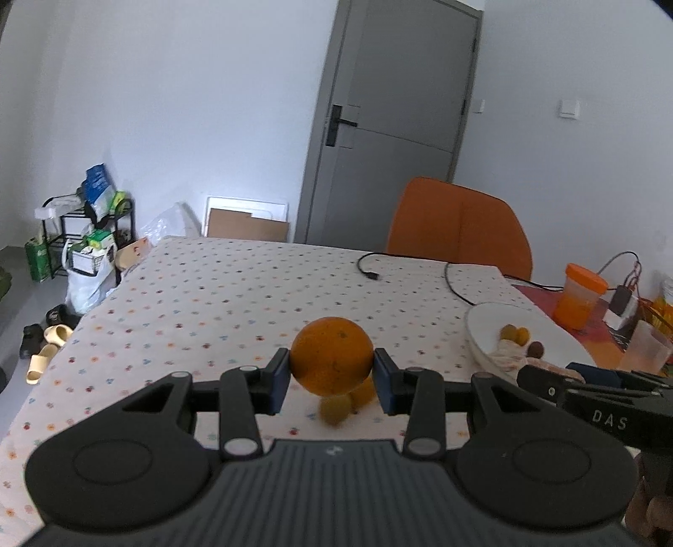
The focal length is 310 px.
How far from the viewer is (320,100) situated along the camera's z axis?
1461 millimetres

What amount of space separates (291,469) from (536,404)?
67 millimetres

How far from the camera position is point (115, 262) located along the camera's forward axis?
1341 mm

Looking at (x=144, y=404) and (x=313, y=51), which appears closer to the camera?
(x=144, y=404)

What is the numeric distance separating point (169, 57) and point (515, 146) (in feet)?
6.085

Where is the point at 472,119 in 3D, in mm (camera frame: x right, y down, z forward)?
(808, -946, 1527)

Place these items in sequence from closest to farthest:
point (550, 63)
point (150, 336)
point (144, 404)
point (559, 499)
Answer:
point (559, 499)
point (144, 404)
point (150, 336)
point (550, 63)

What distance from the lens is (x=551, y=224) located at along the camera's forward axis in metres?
1.013

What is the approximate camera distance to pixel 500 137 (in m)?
1.302

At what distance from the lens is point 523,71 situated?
3.454 feet

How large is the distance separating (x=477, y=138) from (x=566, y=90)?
2.270 feet

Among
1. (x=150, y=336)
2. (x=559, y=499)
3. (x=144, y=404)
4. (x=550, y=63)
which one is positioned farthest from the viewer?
(x=550, y=63)

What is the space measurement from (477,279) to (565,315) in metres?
0.201

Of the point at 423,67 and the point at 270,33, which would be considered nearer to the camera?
the point at 270,33

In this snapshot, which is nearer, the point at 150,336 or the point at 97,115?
the point at 150,336

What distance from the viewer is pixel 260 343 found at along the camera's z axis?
0.306 meters

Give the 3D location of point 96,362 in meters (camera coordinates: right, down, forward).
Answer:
(-0.219, 0.075, 0.220)

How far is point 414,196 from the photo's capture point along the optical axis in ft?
2.517

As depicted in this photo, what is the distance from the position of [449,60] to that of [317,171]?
106.7cm

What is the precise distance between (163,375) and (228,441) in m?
0.221

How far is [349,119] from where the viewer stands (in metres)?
1.534

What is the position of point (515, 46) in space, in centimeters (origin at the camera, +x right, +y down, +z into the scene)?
(93.3, -121.0, 106.5)

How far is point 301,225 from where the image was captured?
69.21 inches
